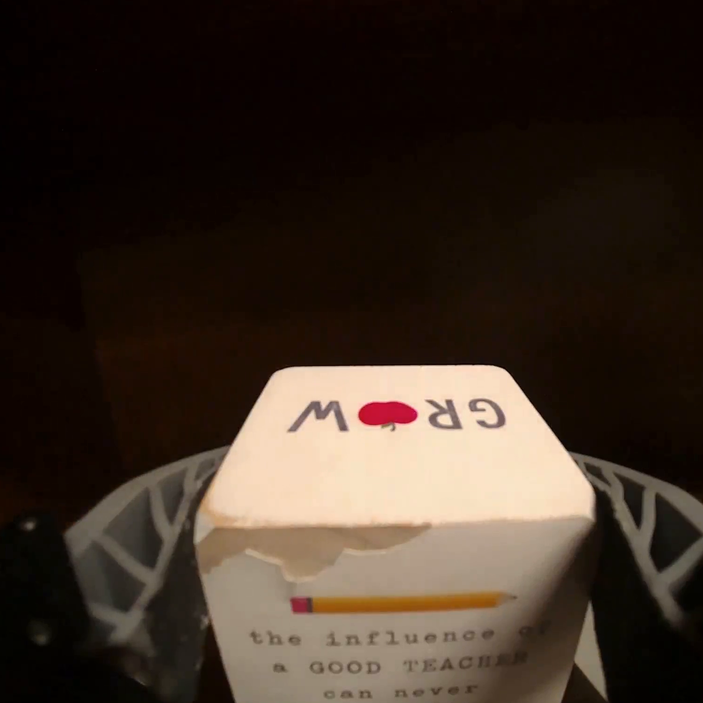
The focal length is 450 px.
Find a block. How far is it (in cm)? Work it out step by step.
Location: (394, 550)
Edge pixels: (198, 561), (595, 557)
Size in pixels = sqrt((595 - 198)**2 + (561 - 557)**2) = 397 px
Physical size ~ 7.0 cm
Depth = focal length * physical size / size in pixels = 450 * 7.0 / 397 = 7.9 cm
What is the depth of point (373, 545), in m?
0.074
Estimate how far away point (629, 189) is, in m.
0.336
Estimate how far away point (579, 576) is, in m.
0.080
